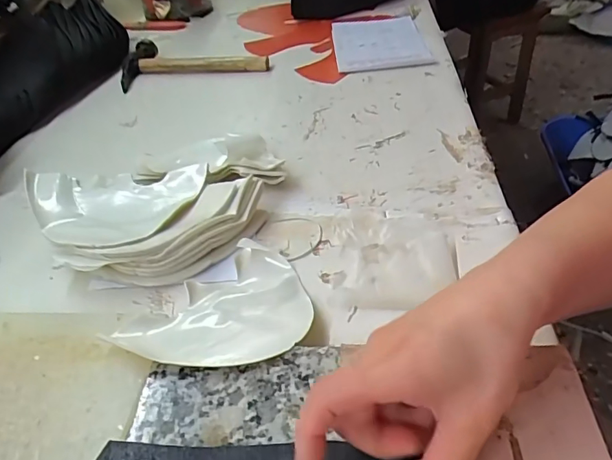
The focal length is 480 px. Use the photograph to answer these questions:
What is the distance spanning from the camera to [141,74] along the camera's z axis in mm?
763

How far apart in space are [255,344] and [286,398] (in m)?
0.047

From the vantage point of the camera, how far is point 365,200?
1.632 feet

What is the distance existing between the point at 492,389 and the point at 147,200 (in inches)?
13.53

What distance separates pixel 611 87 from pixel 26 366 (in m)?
2.626

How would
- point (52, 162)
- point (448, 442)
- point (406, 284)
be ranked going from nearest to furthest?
point (448, 442) → point (406, 284) → point (52, 162)

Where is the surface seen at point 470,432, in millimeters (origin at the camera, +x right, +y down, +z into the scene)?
(79, 98, 232)

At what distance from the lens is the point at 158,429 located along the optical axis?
0.969 ft

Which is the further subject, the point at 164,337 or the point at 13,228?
the point at 13,228

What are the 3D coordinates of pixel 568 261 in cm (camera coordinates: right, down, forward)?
(15.3, 1.8, 28.0)

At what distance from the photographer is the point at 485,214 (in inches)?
18.18

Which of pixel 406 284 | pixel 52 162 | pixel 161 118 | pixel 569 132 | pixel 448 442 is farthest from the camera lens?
pixel 569 132

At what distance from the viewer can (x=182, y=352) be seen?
32.9 centimetres

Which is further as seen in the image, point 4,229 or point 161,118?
point 161,118

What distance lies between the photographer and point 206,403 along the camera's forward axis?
0.306 metres

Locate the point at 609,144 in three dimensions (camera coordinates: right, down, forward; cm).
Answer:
(87.7, -24.6, 138.9)

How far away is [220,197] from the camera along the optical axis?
45.7cm

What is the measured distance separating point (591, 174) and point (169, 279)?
4.797 feet

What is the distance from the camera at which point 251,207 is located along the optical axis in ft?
1.515

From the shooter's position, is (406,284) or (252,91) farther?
(252,91)

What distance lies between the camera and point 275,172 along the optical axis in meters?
0.505

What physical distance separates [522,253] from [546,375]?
0.085m

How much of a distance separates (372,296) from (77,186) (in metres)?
0.304
